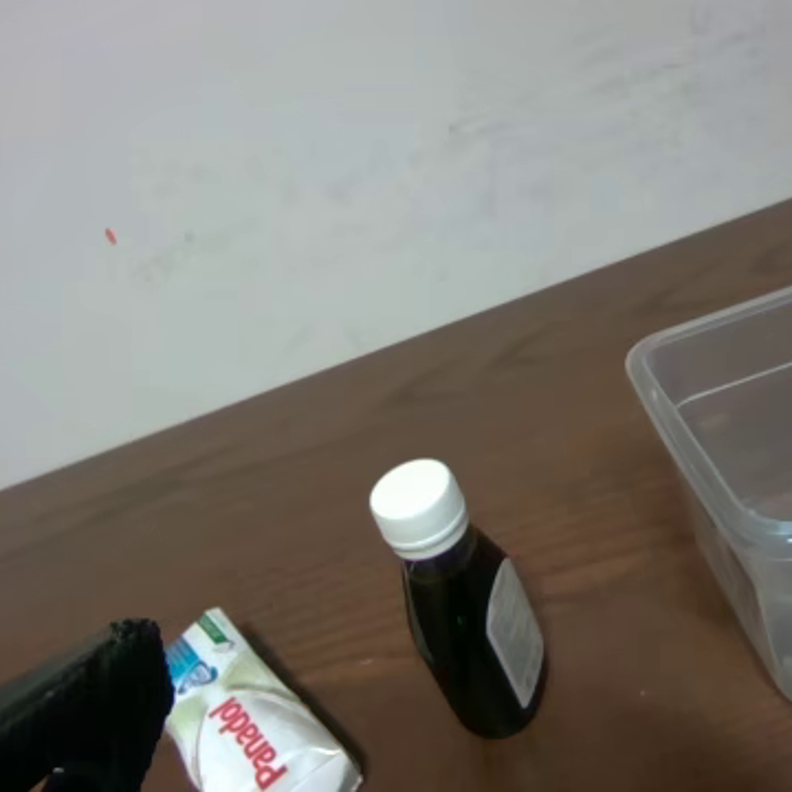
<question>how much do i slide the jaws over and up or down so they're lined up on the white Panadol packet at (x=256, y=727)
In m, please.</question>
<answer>0.091 metres to the left and 0.167 metres down to line up with the white Panadol packet at (x=256, y=727).</answer>
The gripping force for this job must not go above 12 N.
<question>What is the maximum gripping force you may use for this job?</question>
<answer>I may use at most 12 N of gripping force.</answer>
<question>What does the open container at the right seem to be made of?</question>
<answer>Clear plastic.</answer>
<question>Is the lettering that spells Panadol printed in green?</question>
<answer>No, it's red.</answer>
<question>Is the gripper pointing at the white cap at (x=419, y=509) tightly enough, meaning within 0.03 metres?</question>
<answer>No.</answer>
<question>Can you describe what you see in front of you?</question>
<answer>A dark bottle with a white cap stands on a brown wooden surface between a Panadol packet and a clear open container, with a pale wall behind and a black object at the lower left.</answer>
